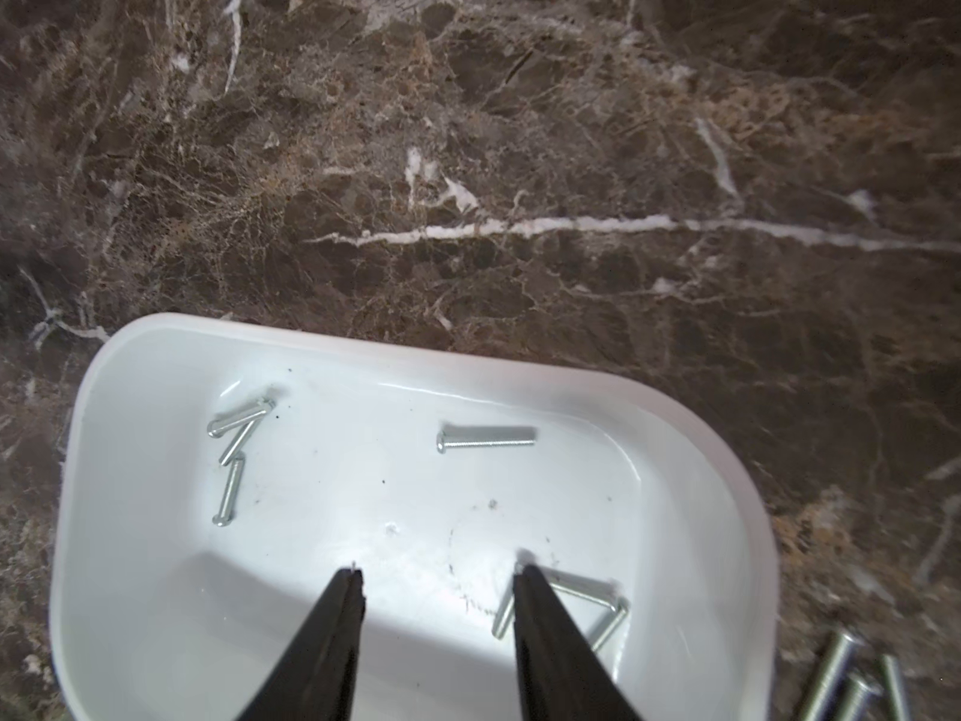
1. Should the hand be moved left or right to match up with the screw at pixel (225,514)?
Left, that's it.
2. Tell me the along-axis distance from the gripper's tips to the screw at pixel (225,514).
Around 9.5 cm forward.
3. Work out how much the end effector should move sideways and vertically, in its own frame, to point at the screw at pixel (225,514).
The gripper should go 11.0 cm left and 7.5 cm down.
